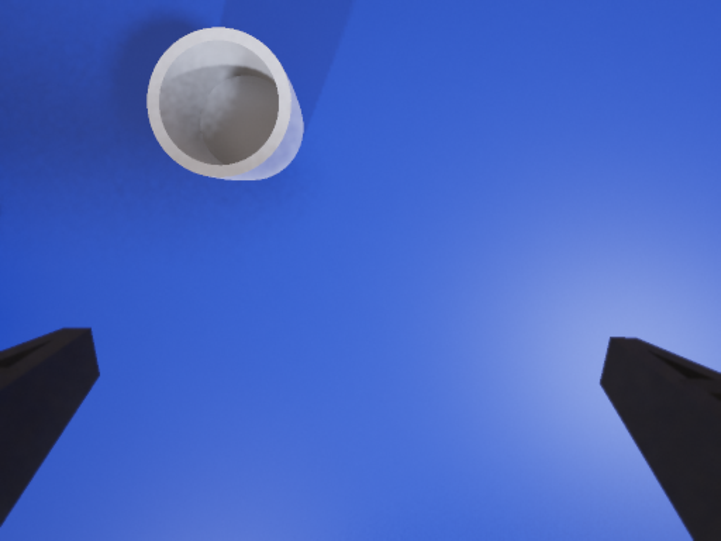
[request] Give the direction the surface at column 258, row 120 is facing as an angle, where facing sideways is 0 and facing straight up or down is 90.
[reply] Around 90 degrees
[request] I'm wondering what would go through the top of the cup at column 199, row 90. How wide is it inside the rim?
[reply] Around 4 cm
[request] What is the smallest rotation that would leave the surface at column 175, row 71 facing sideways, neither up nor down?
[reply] Around 3 degrees
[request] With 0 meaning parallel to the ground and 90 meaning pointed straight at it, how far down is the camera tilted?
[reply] Around 84 degrees
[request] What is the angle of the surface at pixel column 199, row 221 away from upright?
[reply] Around 90 degrees
